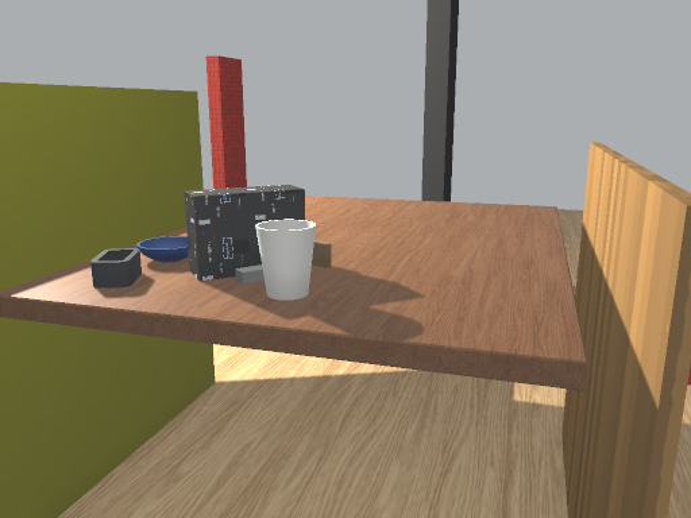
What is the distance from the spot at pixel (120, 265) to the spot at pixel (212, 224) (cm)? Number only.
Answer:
12.9
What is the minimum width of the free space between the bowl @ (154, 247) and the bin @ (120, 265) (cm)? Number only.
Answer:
2.7
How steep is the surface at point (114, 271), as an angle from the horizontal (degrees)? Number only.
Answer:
90
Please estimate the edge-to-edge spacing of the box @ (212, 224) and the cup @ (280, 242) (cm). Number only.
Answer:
6.9
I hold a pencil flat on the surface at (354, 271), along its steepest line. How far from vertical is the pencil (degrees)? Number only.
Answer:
90
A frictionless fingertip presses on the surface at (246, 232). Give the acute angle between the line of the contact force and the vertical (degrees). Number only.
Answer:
90
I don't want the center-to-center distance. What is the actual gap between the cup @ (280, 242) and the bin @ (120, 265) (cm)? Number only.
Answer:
18.4
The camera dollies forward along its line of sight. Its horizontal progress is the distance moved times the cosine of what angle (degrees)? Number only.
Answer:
14
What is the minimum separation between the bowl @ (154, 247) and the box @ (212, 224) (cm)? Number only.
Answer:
3.4
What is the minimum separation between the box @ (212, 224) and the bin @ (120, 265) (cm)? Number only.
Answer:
6.6
